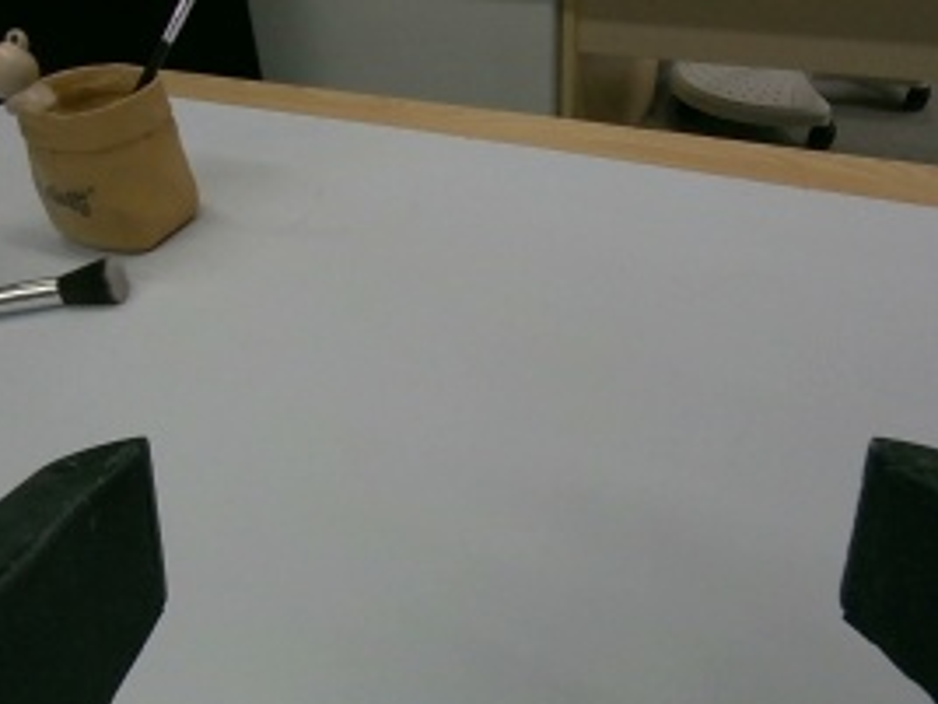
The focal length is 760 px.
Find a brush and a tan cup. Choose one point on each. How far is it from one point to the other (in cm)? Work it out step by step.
Brush: pixel (96, 285), depth: about 36.6 cm
Tan cup: pixel (110, 173), depth: about 37.9 cm
Gap in the image plane: about 5.9 cm
Depth gap = 37.9 - 36.6 = 1.3 cm
Total distance = sqrt(gap in the image plane^2 + depth gap^2) = sqrt(5.9^2 + 1.3^2) = 6.0 cm
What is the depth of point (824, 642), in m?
0.21
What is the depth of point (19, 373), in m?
0.34
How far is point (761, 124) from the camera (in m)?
1.75
